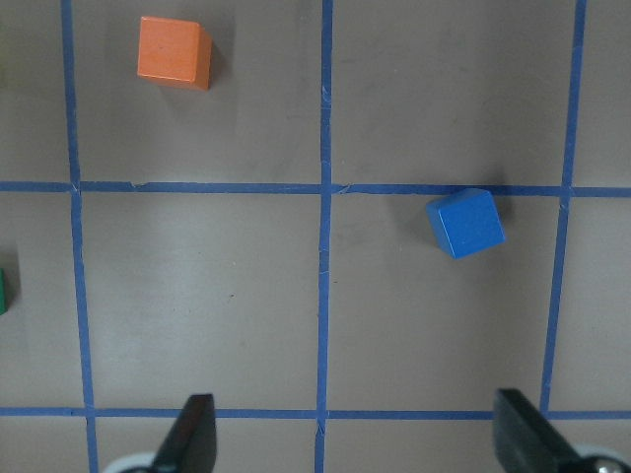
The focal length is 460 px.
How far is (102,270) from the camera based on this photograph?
0.460 metres

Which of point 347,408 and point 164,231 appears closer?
point 164,231

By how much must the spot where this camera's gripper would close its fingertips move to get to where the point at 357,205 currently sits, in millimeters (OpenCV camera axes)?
(27, -88, 292)

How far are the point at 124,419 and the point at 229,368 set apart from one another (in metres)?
0.126

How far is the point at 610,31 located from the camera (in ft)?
1.407

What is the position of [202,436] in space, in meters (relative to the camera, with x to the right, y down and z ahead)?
(-0.033, 0.057, 0.131)

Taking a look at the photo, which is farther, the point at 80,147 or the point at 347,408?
the point at 347,408

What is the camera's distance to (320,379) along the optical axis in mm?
480

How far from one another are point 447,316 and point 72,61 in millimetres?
441

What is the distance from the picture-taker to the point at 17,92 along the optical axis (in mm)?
433

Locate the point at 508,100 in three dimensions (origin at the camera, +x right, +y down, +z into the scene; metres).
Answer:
(0.182, -0.131, 0.438)

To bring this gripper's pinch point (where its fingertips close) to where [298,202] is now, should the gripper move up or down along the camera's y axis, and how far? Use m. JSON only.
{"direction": "up", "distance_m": 0.091}

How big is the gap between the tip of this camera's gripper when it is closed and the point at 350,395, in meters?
0.341

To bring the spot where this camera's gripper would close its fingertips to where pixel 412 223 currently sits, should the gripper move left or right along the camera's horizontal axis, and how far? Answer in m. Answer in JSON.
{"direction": "right", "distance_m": 0.082}

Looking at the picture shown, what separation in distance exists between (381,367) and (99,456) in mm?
318

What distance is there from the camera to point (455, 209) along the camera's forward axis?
1.320ft

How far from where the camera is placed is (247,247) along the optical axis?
1.501 ft

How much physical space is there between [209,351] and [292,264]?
126mm

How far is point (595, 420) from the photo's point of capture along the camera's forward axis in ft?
1.604

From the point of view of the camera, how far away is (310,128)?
1.445ft

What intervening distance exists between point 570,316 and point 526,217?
0.116 meters

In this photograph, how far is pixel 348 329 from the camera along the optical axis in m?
0.471

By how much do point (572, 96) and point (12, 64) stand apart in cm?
53.2

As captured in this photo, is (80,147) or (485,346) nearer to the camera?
(80,147)

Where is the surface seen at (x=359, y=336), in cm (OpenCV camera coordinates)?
(4.3, 10.3, 47.2)
